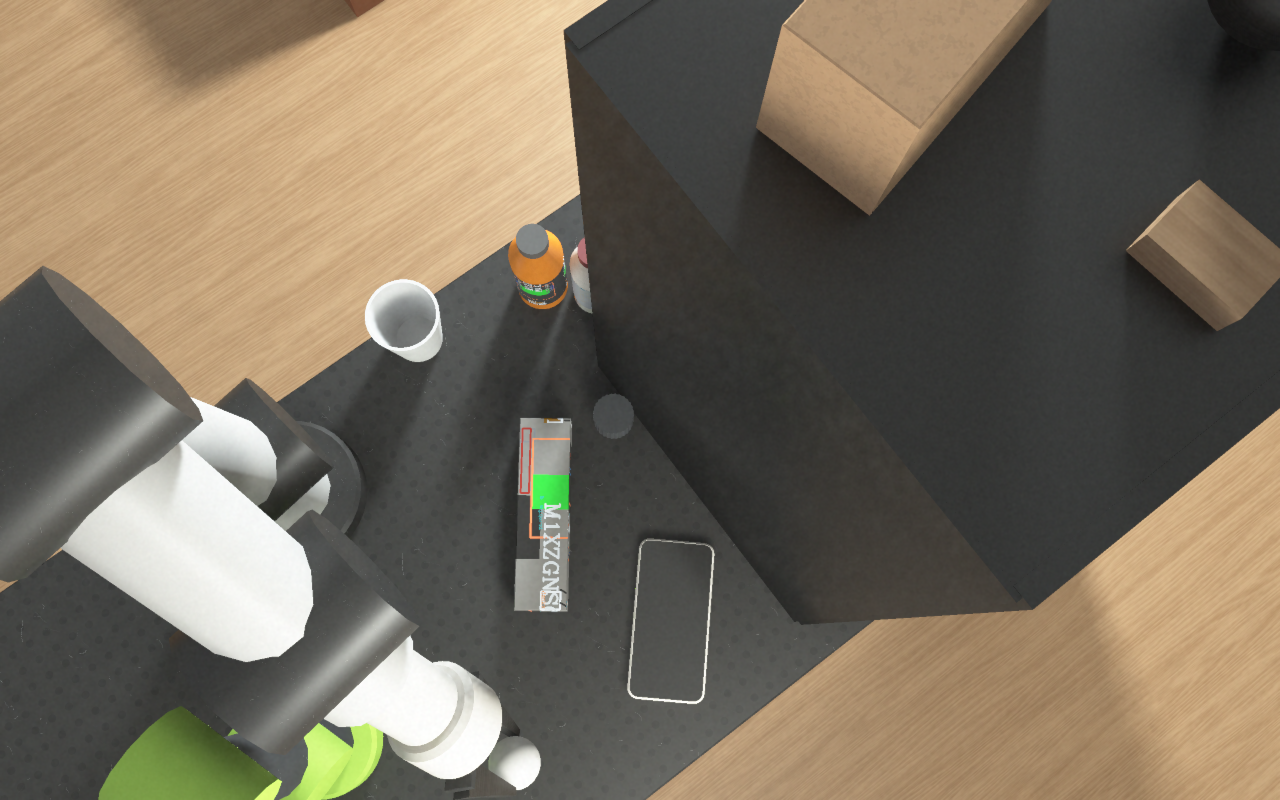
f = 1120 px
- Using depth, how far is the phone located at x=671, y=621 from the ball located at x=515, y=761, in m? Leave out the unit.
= 0.241
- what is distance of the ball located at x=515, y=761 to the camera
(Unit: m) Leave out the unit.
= 0.904
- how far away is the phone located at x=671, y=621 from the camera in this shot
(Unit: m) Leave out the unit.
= 1.091
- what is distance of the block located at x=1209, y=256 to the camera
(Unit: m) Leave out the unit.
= 0.486
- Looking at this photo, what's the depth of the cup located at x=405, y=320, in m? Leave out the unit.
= 1.153
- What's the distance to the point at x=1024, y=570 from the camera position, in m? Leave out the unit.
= 0.478
